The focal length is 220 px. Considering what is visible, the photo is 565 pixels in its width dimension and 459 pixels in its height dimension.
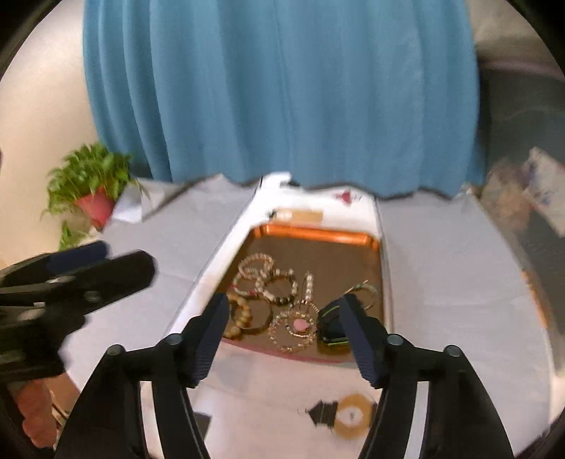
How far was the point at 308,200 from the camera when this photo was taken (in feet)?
1.754

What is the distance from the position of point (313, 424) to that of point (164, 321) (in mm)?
266

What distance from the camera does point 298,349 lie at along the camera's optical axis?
25.0cm

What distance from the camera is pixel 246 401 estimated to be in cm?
19.9

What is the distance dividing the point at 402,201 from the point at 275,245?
1.126 ft

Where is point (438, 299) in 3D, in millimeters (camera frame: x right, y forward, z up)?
(242, 266, -95)

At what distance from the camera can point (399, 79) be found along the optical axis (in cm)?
30.1

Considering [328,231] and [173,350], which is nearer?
[173,350]

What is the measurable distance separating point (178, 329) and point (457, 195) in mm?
756

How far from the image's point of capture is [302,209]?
505mm

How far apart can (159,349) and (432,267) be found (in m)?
0.401

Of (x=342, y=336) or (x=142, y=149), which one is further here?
(x=142, y=149)

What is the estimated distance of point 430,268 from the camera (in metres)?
0.316

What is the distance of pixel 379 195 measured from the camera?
48.0 centimetres

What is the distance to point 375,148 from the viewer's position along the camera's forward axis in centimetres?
42.4

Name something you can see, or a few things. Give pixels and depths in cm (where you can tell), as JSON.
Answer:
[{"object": "copper-coloured tray", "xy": [311, 231], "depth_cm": 42.5}, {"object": "thin bangle", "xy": [364, 290]}, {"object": "black tassel", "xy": [323, 413], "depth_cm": 17.9}, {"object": "chunky wooden-bead bracelet", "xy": [238, 318]}]

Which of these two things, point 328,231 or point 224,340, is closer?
point 224,340

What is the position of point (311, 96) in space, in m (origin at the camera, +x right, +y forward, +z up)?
(0.062, 0.400, 0.309)
